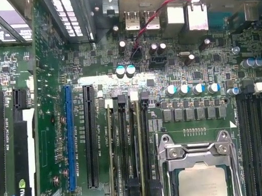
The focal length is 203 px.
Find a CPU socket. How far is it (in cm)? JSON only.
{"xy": [200, 175], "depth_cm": 17.9}
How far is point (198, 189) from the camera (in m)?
0.18
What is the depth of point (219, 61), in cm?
19.6
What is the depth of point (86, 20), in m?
0.15
